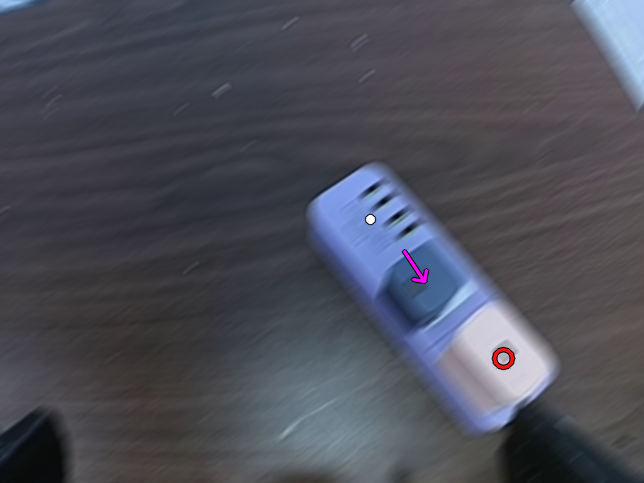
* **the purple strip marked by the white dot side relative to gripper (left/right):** right
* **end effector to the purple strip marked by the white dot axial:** 18.1 cm
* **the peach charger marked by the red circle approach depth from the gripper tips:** 8.1 cm
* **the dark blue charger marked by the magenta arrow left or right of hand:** right
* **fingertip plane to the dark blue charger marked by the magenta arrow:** 12.1 cm
